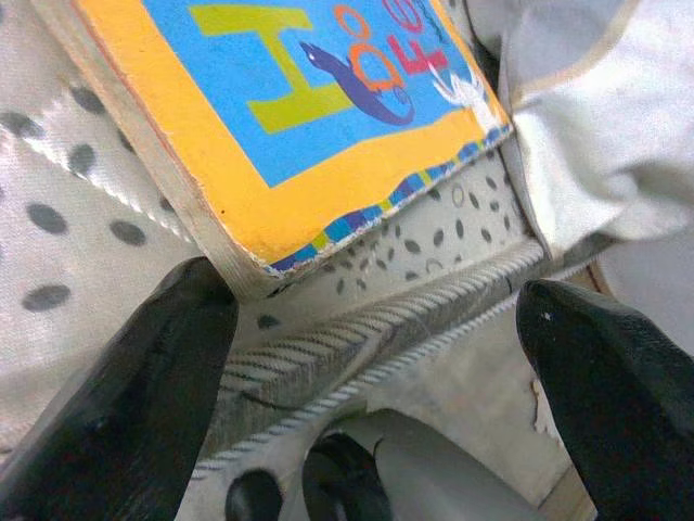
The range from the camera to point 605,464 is 7 centimeters.
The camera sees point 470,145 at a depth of 19 centimeters.
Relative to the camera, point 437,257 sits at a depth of 17 centimeters.
